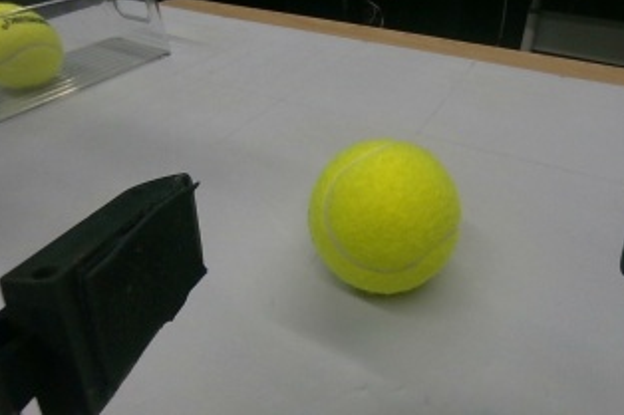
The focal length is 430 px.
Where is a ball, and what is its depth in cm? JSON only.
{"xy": [386, 217], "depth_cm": 15.9}
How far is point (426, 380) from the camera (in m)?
0.17
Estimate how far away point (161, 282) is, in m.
0.07
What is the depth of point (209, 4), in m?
0.58
